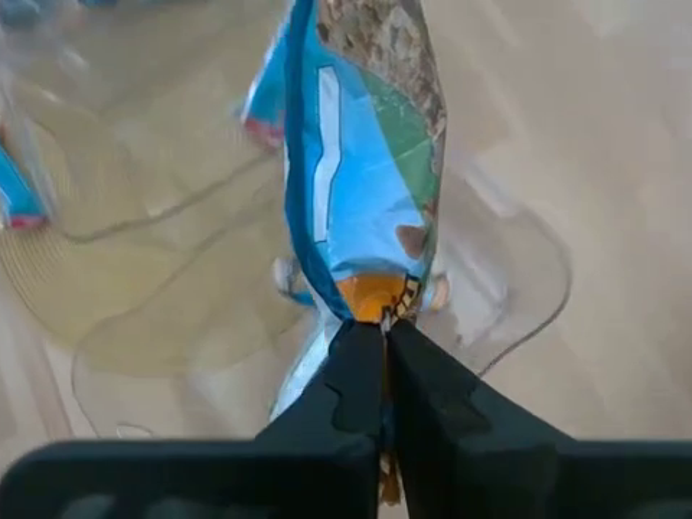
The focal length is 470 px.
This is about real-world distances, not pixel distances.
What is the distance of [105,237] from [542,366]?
0.378 m

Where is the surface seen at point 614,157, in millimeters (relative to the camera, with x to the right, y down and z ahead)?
(199, -75, 341)

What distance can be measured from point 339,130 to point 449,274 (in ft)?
0.864

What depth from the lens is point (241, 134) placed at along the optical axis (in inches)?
15.77

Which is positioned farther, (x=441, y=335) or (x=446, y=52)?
(x=446, y=52)

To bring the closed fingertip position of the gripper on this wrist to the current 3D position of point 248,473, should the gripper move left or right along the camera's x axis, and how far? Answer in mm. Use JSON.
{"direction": "left", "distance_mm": 18}

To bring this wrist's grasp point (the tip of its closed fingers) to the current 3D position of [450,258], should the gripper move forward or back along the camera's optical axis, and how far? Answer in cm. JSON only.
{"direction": "forward", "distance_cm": 24.1}

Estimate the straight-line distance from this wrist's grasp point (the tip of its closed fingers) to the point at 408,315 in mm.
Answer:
12

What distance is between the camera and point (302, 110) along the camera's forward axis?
10.1 centimetres

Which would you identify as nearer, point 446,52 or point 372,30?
point 372,30

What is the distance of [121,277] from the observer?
1.328ft

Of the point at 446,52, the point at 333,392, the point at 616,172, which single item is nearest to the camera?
the point at 333,392

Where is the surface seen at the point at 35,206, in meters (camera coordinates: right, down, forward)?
(-0.275, -0.047, 0.409)

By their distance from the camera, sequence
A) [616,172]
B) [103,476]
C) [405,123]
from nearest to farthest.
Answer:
[103,476] < [405,123] < [616,172]

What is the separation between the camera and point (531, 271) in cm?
33.8

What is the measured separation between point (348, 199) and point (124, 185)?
382mm

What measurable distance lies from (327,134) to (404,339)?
4.7 cm

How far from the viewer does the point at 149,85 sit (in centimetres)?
43.2

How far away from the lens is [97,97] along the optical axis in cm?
44.4

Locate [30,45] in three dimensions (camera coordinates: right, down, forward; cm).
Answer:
(-32.6, -22.1, 47.6)

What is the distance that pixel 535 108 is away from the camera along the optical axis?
358 mm

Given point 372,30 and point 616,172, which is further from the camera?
point 616,172

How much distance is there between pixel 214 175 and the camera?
40.0cm

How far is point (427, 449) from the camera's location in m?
0.071

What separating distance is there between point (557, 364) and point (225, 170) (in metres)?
0.303

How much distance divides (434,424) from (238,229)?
0.341 m

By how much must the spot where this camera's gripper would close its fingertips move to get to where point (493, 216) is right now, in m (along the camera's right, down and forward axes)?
(0.100, -0.051, 0.241)
